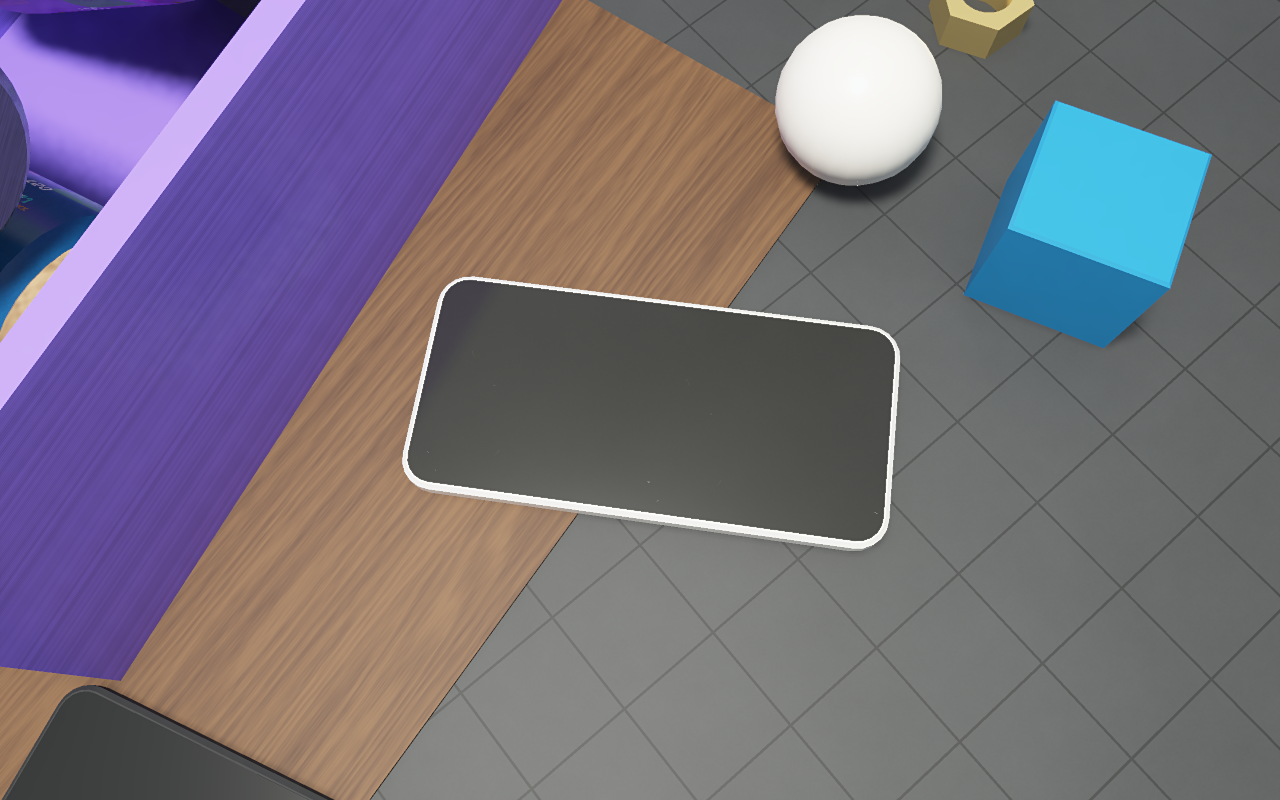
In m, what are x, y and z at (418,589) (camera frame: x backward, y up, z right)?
(-0.329, -0.062, -0.072)

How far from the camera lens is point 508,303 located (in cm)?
35.2

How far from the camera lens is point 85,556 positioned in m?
0.276

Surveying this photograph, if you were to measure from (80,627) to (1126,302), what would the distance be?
33.0cm

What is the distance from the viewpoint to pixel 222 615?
327 millimetres

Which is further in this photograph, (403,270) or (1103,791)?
(403,270)

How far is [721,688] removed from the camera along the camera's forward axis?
1.045 feet

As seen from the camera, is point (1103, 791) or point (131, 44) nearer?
point (1103, 791)

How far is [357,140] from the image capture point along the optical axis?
31.0cm

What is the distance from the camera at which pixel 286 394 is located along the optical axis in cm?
33.8

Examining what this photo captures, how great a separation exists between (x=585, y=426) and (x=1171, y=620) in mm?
198

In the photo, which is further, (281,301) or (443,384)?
(443,384)

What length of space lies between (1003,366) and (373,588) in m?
0.226

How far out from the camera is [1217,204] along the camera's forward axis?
0.370 m

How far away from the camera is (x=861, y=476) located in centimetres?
32.9

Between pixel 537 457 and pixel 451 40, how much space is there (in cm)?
14.2

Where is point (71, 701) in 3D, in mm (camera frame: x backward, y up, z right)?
(-312, -93, -175)

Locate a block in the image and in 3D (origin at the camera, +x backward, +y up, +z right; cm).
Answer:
[1089, 225], at (-31.1, 5.4, 13.9)

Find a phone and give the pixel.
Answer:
[658,413]
